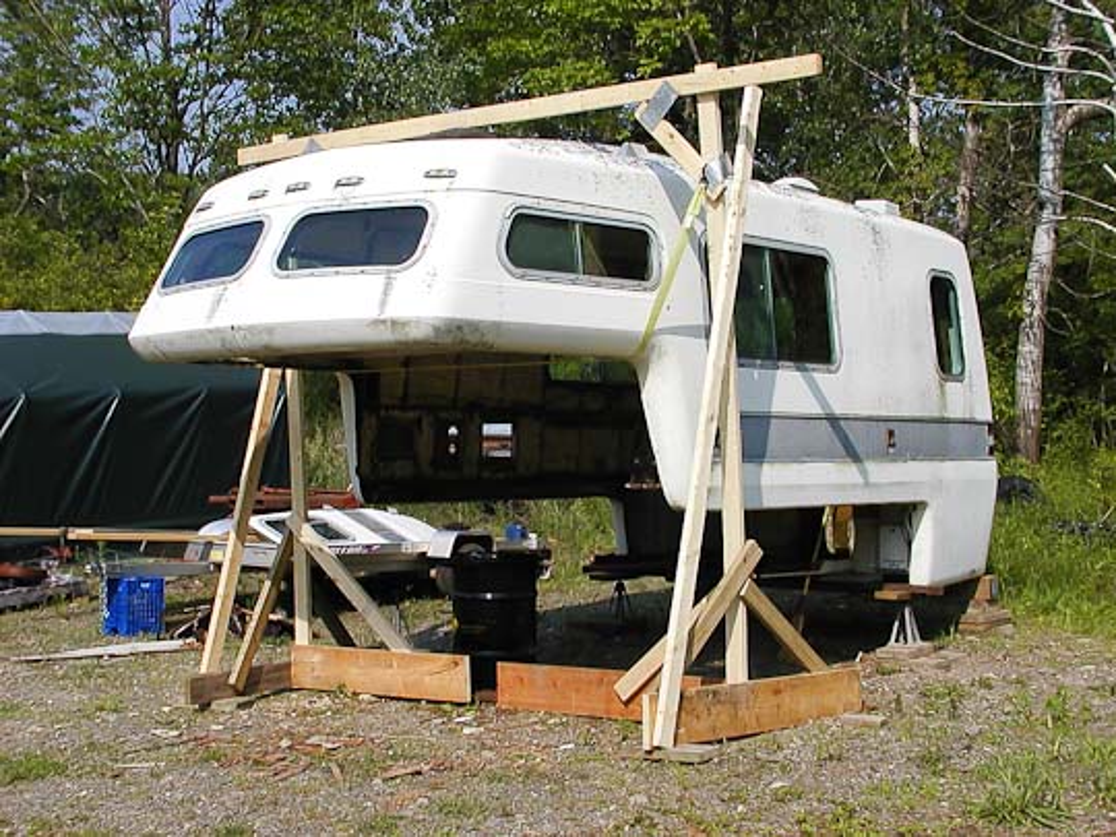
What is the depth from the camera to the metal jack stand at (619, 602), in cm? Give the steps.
Edges: (616, 580), (622, 623)
Real size across the line of sight ~ 35.6 cm
Apparent size = sqrt((622 - 616)**2 + (623 - 580)**2) = 43 px
Focal length ~ 1480 px
Depth = focal length * real size / apparent size = 1480 * 35.6 / 43 = 1225.3 cm
